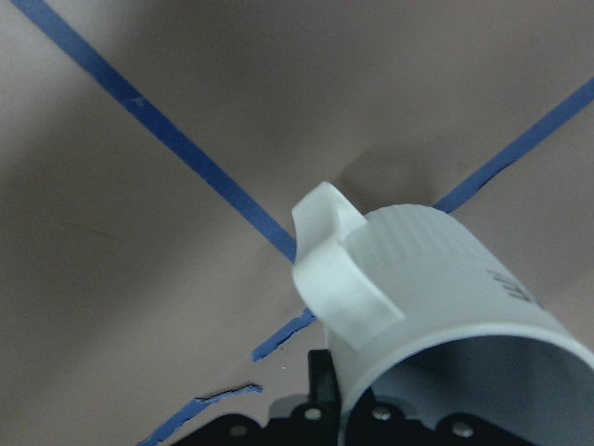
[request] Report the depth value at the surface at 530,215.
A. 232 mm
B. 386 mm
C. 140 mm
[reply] A.
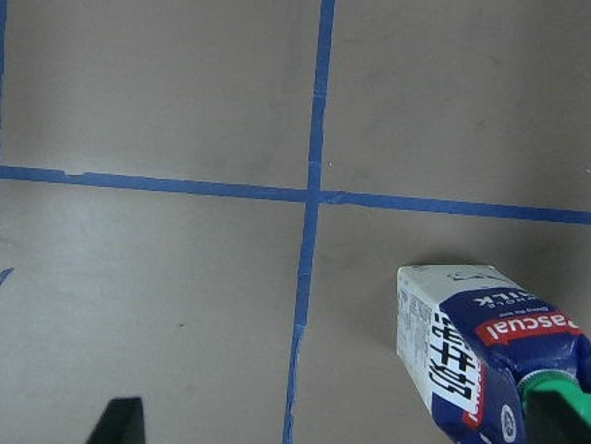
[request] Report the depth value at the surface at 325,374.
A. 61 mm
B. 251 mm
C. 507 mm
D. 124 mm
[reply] C.
